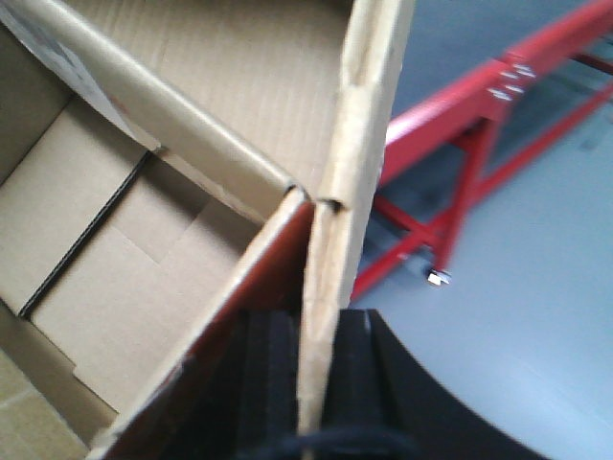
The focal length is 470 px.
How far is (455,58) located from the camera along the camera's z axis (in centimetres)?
85.8

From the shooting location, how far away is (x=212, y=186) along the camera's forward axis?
262 millimetres

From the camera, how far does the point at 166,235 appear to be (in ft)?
0.996

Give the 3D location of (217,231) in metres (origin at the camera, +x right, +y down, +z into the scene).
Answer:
(-0.055, 0.010, 0.299)

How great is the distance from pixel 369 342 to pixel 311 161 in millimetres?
170

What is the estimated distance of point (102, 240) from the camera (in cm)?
31.4

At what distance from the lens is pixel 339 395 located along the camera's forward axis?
80 mm

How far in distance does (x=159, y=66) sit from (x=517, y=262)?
53.26 inches

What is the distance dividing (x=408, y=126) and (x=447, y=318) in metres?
0.804

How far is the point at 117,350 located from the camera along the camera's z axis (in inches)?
11.47

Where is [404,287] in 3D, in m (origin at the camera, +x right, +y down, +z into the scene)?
(0.292, 0.214, 1.396)

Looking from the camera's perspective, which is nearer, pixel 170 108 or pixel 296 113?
pixel 170 108

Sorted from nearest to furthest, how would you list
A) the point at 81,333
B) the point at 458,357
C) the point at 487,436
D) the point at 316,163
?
the point at 487,436 → the point at 316,163 → the point at 81,333 → the point at 458,357

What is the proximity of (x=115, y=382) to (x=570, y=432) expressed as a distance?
1241mm

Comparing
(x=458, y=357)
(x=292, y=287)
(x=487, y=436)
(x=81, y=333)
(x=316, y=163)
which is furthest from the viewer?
(x=458, y=357)

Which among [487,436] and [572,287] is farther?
[572,287]

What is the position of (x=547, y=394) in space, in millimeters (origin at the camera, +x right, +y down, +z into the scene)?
(615, 455, 1215)

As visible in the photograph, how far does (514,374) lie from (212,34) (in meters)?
1.241

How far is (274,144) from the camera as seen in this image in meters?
0.266

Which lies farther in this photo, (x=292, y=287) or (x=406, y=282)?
(x=406, y=282)

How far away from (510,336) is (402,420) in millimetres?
1373

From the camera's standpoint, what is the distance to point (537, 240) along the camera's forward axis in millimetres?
1445

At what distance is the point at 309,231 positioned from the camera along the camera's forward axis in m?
0.127
